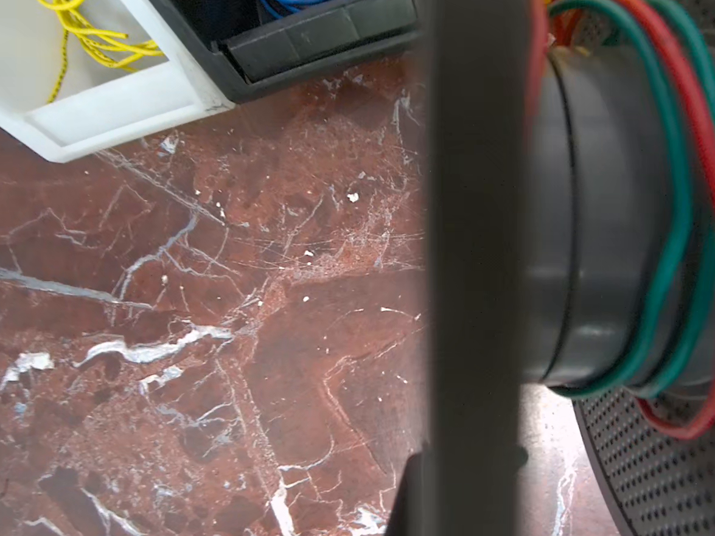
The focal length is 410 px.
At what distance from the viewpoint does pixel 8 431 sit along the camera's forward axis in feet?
1.203

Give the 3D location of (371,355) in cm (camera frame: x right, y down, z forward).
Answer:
(1.0, 4.8, 24.7)

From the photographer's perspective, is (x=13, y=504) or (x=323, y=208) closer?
(x=323, y=208)

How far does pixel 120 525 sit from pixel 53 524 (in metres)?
0.059

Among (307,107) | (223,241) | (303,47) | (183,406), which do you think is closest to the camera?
(303,47)

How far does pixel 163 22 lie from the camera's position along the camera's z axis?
195mm

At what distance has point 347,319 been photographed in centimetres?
25.0

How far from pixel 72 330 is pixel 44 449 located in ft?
0.298

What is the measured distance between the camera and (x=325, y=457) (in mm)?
268

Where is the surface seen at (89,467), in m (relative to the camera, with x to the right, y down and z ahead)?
(-0.182, 0.130, 0.343)

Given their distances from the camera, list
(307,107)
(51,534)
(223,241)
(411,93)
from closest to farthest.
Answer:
(411,93) < (307,107) < (223,241) < (51,534)

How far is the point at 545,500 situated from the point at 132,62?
33.8 cm

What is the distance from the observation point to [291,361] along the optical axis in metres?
0.268

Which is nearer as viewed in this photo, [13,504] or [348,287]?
[348,287]

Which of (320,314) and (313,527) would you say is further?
(313,527)

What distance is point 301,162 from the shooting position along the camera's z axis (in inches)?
9.76

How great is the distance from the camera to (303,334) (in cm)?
26.3

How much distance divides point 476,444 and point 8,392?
1.337 ft

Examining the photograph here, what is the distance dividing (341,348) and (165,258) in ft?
0.420

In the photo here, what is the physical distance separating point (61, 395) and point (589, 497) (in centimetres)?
35.5

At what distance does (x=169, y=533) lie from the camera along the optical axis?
32.3 centimetres

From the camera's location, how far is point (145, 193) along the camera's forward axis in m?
0.292

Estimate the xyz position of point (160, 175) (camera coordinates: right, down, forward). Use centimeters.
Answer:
(-11.9, -5.5, 28.6)
